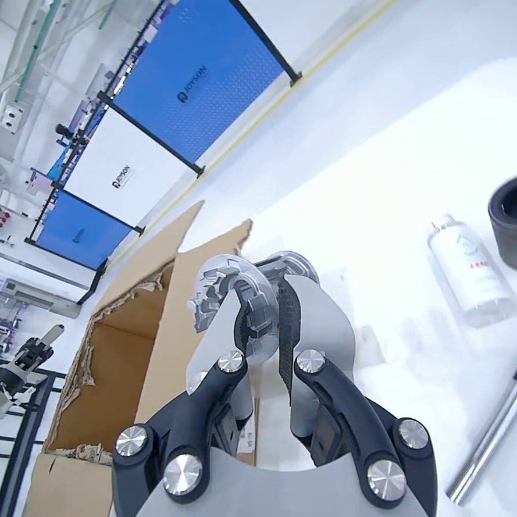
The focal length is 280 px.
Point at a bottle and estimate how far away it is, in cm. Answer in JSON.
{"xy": [473, 273], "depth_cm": 23.0}
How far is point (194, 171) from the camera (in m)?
3.255
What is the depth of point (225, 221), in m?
2.320
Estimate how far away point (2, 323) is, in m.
3.960
